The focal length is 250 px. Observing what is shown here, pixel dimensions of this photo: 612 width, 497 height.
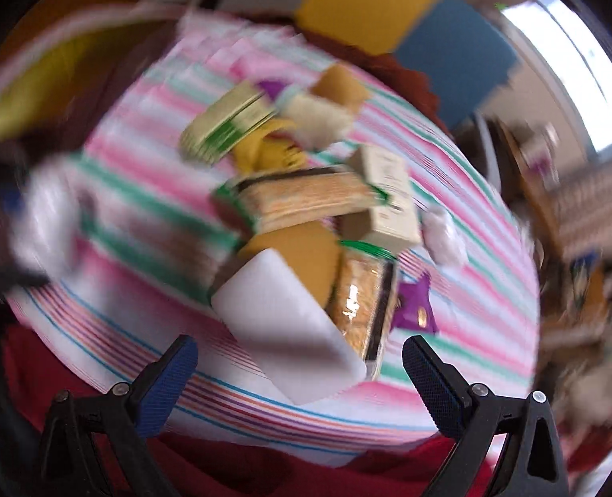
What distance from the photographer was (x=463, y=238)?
1.015 ft

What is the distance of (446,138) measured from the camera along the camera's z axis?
36.9 centimetres

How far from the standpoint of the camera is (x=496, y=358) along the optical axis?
27.0cm

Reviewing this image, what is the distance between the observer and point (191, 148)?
6.73 inches

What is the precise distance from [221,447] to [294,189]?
0.187 metres

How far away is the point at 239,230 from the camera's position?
0.191 metres

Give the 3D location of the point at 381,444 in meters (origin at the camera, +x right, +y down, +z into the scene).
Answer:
(0.074, 0.182, 0.168)

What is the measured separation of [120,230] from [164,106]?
0.147 metres

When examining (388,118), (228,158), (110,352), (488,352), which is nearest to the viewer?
(110,352)

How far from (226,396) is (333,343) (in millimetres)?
87

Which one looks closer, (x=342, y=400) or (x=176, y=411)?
(x=176, y=411)

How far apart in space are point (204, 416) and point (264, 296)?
0.102 m

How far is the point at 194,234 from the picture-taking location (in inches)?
6.93

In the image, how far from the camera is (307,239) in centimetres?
17.1

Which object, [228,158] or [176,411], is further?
[228,158]

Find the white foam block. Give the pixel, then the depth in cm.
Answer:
(285, 332), 13.9 cm

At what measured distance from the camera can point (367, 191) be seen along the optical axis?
17.9cm

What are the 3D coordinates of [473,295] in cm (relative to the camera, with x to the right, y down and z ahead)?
(23.4, 6.1, 28.1)
